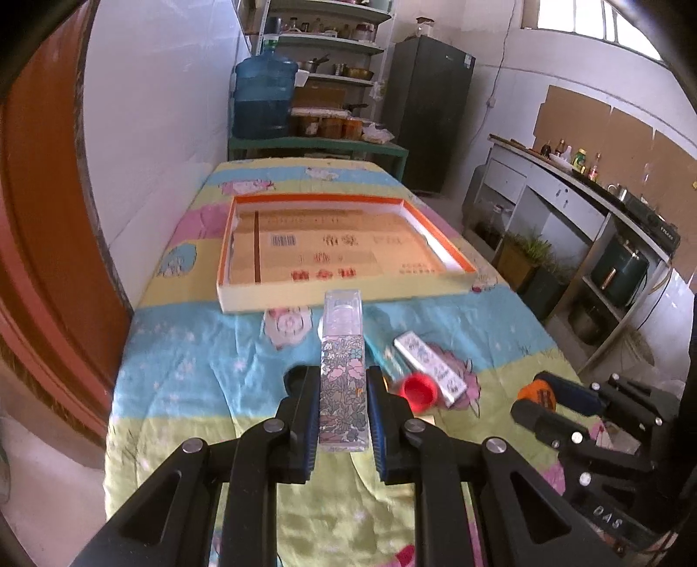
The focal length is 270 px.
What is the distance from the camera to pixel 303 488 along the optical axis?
0.144 m

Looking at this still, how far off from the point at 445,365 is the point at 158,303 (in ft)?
0.968

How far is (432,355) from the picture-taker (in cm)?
23.2

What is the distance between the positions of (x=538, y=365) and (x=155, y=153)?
55.9 centimetres

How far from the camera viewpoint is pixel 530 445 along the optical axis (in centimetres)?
17.8

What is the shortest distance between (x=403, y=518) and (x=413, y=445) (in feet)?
0.391

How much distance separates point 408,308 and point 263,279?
160 mm

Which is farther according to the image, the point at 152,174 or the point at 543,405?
the point at 152,174

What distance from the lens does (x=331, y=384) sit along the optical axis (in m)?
0.110

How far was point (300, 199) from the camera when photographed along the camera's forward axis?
411 mm

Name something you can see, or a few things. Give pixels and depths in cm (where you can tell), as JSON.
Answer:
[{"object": "quilt", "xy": [192, 349], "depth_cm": 20.6}, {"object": "shallow orange-rimmed tray", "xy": [341, 251], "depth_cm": 34.4}, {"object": "clear flower-printed box", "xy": [343, 383]}]

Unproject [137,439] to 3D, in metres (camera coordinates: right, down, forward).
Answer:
(-0.156, 0.101, 0.135)

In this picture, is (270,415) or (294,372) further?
(294,372)

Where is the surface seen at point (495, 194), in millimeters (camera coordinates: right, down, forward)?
(930, -680, 1368)

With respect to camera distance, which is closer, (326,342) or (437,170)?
(326,342)

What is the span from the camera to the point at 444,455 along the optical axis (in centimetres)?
6.4

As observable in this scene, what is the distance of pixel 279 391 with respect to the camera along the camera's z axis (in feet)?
0.640

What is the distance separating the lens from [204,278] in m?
0.273
